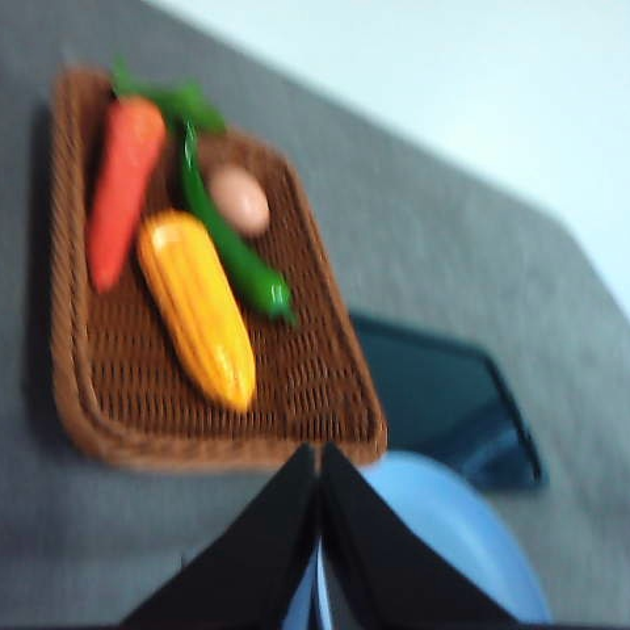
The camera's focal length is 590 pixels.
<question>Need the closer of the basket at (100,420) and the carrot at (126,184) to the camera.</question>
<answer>The basket is closer.</answer>
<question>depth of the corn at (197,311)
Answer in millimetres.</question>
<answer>It's about 346 mm away.</answer>
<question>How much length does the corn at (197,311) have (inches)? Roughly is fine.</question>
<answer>It's 5 in long.</answer>
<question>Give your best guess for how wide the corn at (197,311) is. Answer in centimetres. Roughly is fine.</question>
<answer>Somewhere near 4 cm.</answer>
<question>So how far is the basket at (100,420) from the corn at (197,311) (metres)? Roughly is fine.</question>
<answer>I get 0.11 m.</answer>
